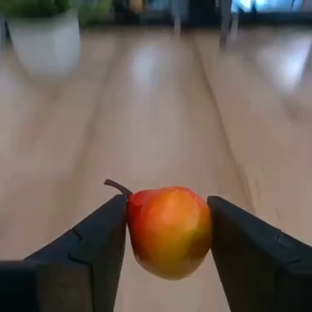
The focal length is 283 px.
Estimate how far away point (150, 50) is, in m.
0.457
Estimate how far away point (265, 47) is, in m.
0.452
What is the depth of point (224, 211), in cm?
9.0
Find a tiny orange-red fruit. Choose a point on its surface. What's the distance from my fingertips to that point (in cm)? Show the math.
Where the fingertips would meet: at (173, 206), depth ≈ 10.9 cm
Tiny orange-red fruit: at (169, 230), depth ≈ 8.3 cm
Ahead = object depth - fingertip depth = 8.3 - 10.9 = -2.6 cm
Right of the fingertips ≈ -0.4 cm
Down from the fingertips ≈ 0.3 cm
Straight-line distance = √(ahead² + right² + down²) = √((-2.6)² + (-0.4)² + 0.3²) = 2.6 cm
